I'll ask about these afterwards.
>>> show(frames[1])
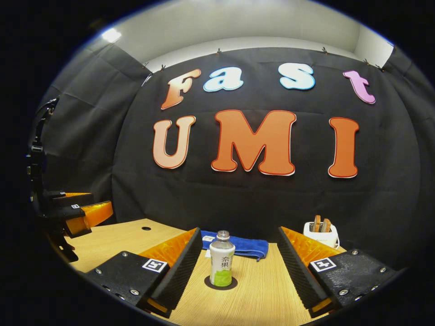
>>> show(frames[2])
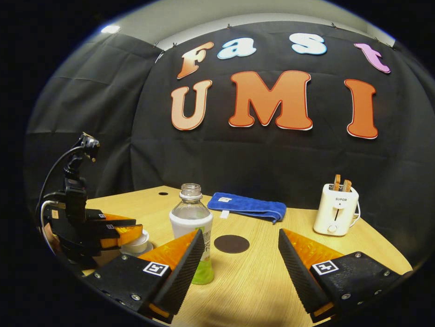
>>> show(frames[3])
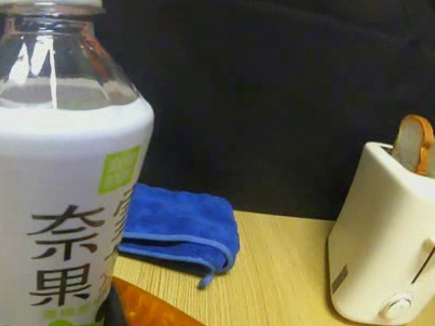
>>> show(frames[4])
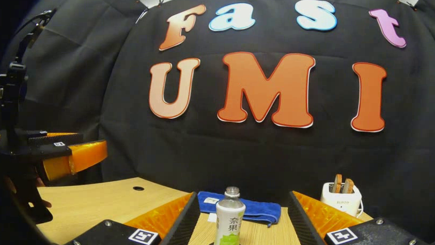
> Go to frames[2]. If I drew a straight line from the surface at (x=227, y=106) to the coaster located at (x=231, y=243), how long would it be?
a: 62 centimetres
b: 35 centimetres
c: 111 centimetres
a
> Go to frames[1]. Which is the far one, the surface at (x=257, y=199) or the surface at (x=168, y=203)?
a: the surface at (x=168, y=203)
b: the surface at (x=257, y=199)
a
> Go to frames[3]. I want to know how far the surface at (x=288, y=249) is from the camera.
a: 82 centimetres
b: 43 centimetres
b
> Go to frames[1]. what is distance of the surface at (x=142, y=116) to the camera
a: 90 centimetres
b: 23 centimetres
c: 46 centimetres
a
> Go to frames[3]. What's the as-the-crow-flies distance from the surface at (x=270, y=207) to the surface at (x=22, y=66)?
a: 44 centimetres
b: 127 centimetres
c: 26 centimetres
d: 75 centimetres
a
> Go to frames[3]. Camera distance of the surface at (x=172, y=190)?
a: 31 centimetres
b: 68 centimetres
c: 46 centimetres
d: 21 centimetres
c
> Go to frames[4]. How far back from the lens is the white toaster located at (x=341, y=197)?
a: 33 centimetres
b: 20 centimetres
a
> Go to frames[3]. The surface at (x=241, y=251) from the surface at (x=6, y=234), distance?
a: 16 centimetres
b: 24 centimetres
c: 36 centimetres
c
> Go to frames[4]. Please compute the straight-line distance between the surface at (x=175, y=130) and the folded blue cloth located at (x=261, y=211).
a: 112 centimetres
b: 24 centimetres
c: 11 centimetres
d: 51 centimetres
d
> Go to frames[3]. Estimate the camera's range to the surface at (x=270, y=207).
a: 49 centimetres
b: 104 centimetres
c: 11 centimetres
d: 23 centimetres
a
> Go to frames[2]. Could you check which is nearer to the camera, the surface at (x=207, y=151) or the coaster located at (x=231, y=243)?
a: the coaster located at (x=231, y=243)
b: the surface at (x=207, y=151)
a
